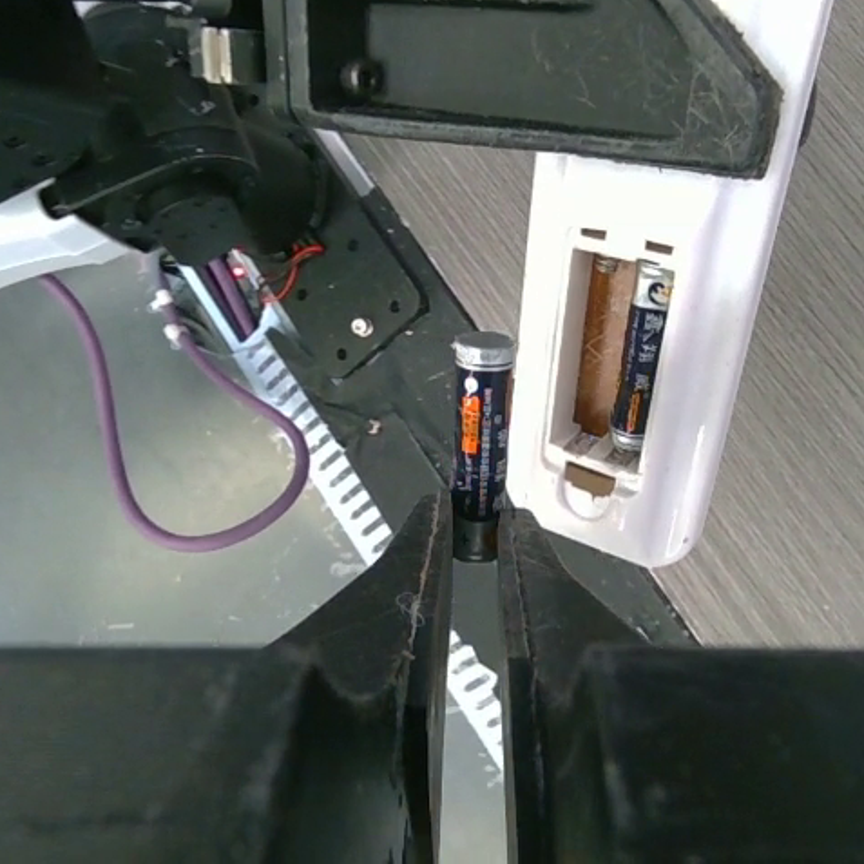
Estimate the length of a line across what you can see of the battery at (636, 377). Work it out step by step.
True size ≈ 3.9 cm
Edges: (624, 449), (657, 265)
Apparent size = √((657 - 624)² + (449 - 265)²) = 187 px
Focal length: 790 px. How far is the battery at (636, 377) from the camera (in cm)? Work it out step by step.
Depth = focal length · true size / apparent size = 790 · 3.9 / 187 = 16.5 cm
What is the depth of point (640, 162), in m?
0.132
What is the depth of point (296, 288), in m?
0.419
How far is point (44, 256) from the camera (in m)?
0.309
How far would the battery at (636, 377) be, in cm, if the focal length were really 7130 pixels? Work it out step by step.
Depth = focal length · true size / apparent size = 7130 · 3.9 / 187 = 148.7 cm
